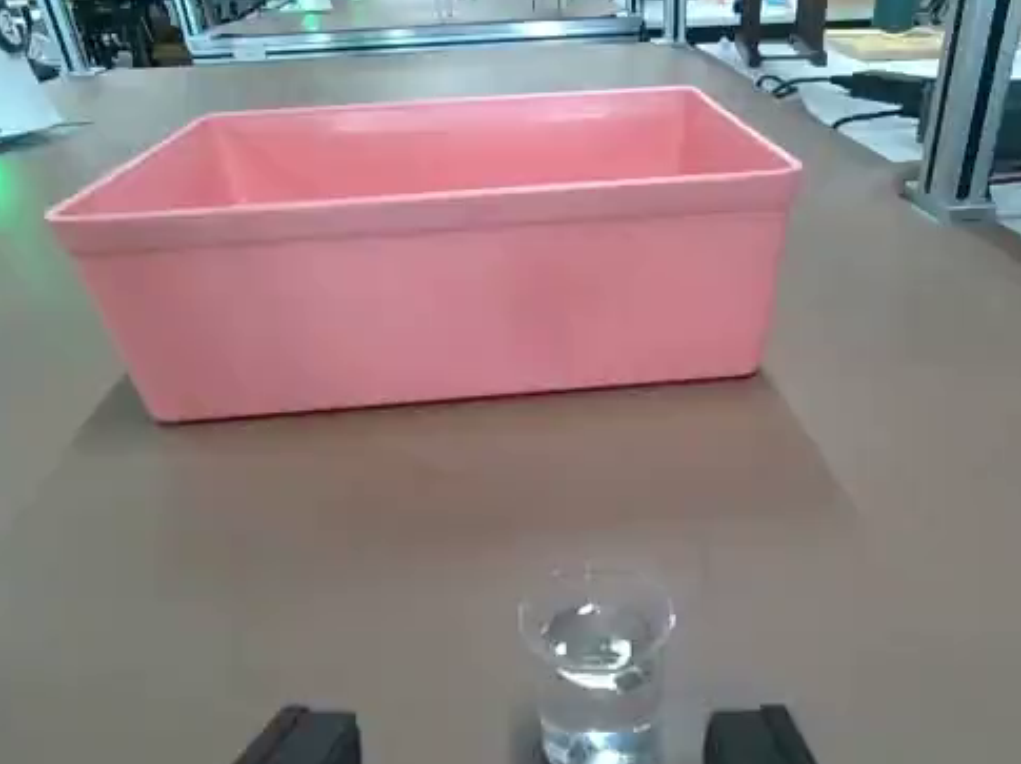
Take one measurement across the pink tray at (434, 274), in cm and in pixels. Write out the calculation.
True span ≈ 30.1 cm
Opposite edges: (83, 277), (786, 220)
Span in pixels = sqrt((786 - 83)^2 + (277 - 220)^2) = 705 px
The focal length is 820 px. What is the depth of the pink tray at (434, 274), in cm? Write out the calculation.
Depth = focal length * true span / span in pixels = 820 * 30.1 / 705 = 35.0 cm
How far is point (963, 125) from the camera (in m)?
0.601
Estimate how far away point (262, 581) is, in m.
0.291
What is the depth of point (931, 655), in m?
0.251
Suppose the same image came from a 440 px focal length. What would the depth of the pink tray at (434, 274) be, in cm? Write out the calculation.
Depth = focal length * true span / span in pixels = 440 * 30.1 / 705 = 18.8 cm
